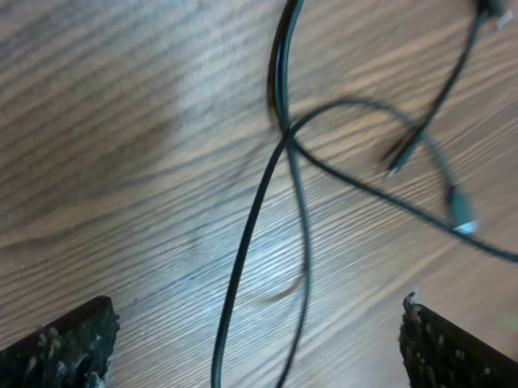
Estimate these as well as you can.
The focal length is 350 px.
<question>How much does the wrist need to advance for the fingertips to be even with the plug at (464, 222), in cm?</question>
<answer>about 17.3 centimeters</answer>
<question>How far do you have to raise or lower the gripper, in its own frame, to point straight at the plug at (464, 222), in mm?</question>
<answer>down 72 millimeters</answer>
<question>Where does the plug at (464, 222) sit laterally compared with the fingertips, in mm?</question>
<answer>right 163 millimeters</answer>
